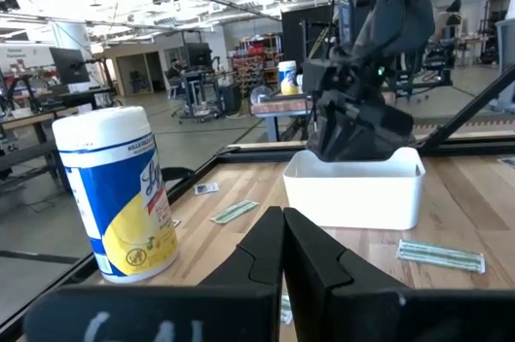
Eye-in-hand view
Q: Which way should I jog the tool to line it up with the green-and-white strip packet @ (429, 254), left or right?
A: right
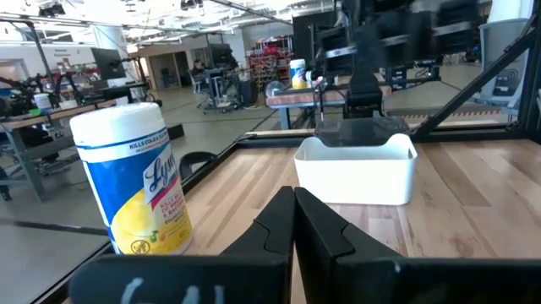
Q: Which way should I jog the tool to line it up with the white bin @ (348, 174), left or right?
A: right
